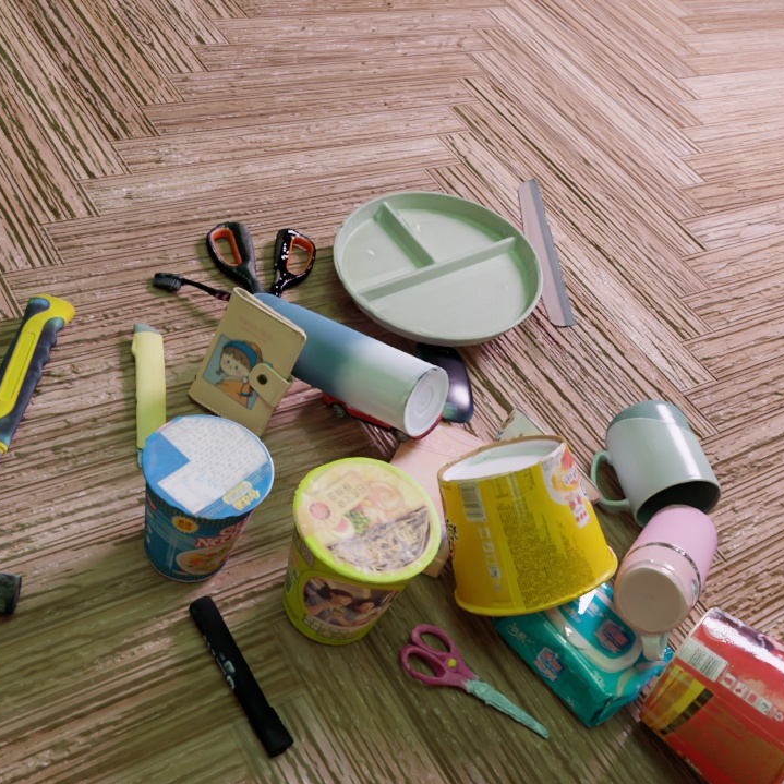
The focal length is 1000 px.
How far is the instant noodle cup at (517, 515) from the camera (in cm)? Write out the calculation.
Edge pixels: (481, 447), (549, 608)
Real size parallel to the image plane: about 14.2 cm
Apparent size = sqrt((549 - 481)^2 + (608 - 447)^2) = 175 px
Distance = focal length * real size / apparent size = 1000 * 14.2 / 175 = 81.1 cm
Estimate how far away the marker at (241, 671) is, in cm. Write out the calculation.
Edge pixels: (195, 600), (283, 753)
Real size parallel to the image plane: about 13.1 cm
Apparent size = sqrt((283 - 195)^2 + (753 - 600)^2) = 177 px
Distance = focal length * real size / apparent size = 1000 * 13.1 / 177 = 74.0 cm
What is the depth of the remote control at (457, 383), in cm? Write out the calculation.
Edge pixels: (434, 345), (466, 423)
Real size parallel to the image plane: about 8.5 cm
Apparent size = sqrt((466 - 434)^2 + (423 - 345)^2) = 84 px
Distance = focal length * real size / apparent size = 1000 * 8.5 / 84 = 101.2 cm
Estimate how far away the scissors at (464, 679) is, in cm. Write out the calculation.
Edge pixels: (422, 623), (543, 738)
Real size parallel to the image plane: about 13.2 cm
Apparent size = sqrt((543 - 422)^2 + (738 - 623)^2) = 167 px
Distance = focal length * real size / apparent size = 1000 * 13.2 / 167 = 79.0 cm
